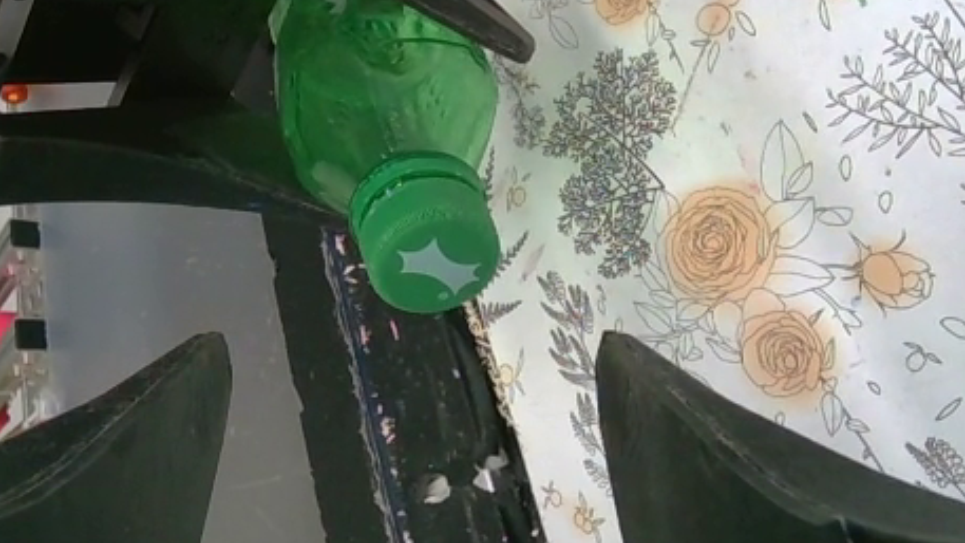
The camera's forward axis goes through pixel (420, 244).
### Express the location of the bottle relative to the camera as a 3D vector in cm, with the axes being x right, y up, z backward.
-0.8, 3.6, -20.0

